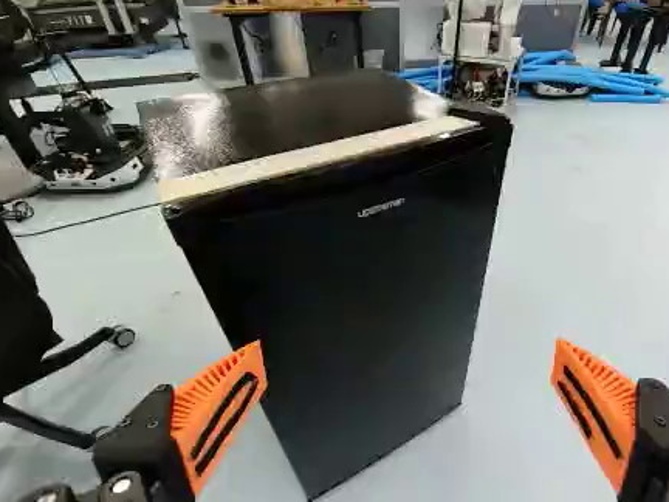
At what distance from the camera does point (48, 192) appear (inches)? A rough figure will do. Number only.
93
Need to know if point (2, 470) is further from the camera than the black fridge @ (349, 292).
Yep.
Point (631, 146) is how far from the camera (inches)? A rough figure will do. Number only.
85
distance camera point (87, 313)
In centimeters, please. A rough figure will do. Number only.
153
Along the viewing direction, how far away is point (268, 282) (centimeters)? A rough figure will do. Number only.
46
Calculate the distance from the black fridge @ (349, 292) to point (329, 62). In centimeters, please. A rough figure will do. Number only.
324
